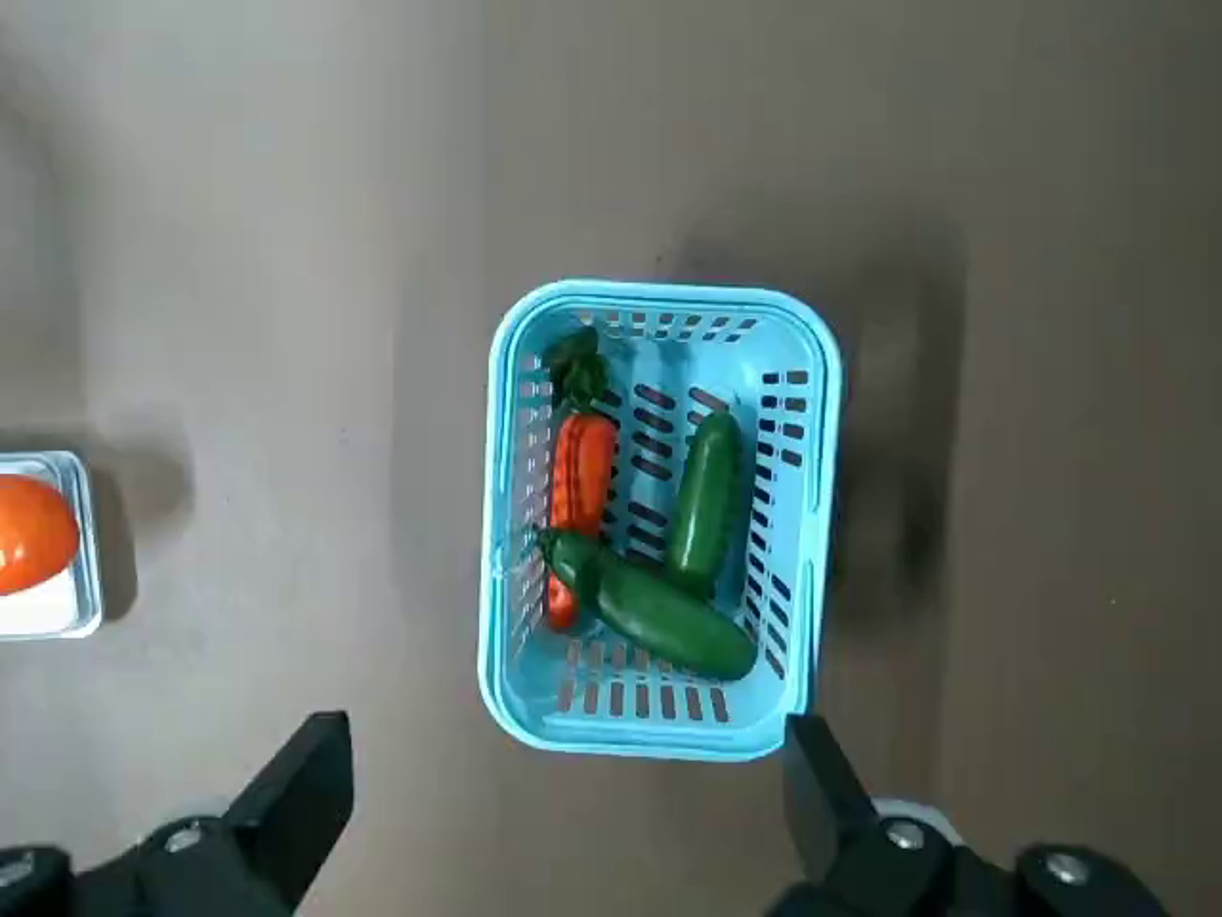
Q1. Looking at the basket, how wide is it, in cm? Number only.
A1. 20.0

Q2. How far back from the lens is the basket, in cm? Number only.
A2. 41.1

